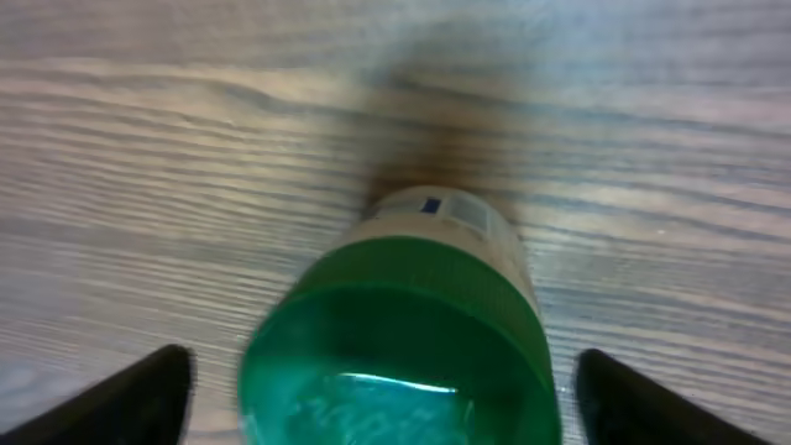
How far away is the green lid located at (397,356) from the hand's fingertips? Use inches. ~1 inch.
